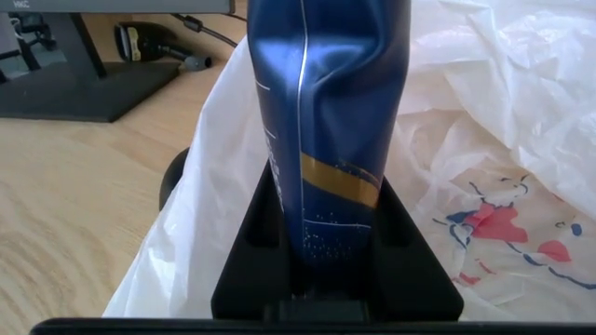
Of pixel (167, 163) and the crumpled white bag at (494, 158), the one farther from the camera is pixel (167, 163).
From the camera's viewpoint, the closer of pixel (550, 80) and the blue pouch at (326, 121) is the blue pouch at (326, 121).
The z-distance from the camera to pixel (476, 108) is 20.0 cm.
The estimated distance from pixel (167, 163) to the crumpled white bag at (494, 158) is 26.2 cm.
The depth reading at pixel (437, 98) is 21.6 cm.
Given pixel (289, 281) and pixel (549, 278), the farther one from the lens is pixel (549, 278).
